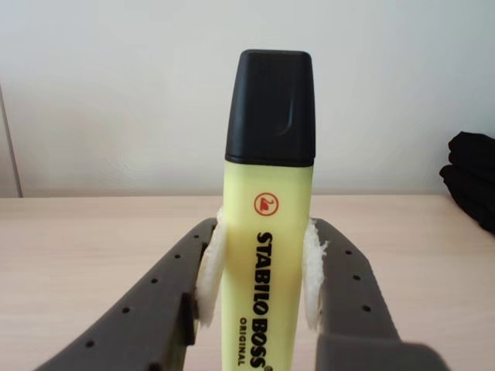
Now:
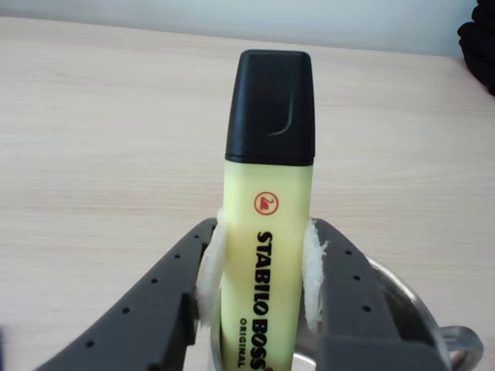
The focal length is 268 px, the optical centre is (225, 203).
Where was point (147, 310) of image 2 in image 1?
on the gripper
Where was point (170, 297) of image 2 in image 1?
on the gripper
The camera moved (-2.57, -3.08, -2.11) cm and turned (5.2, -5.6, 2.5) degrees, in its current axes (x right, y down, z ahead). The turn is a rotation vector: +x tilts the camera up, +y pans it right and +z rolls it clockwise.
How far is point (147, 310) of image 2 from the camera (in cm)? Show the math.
Same point in image 1: it moves with the camera, so can't triangulate
Depth by eye: about 7.2 cm
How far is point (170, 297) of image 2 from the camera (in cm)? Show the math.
Same point in image 1: it moves with the camera, so can't triangulate
Depth by eye: about 7.6 cm
